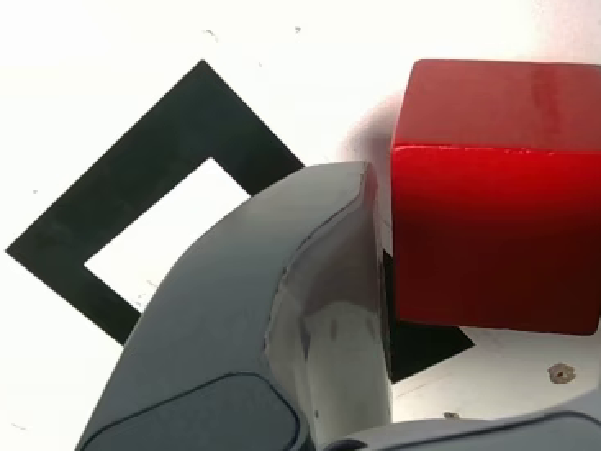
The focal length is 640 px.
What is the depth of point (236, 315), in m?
0.084
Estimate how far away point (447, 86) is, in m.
0.125
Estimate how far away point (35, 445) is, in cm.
25.3
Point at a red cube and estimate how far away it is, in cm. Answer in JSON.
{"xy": [510, 151], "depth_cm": 10.3}
